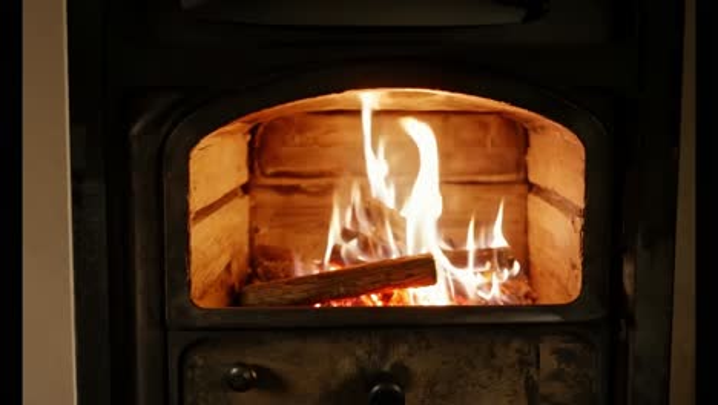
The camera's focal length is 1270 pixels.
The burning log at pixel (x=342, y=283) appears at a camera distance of 160cm.
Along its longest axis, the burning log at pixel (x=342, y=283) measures 25cm.
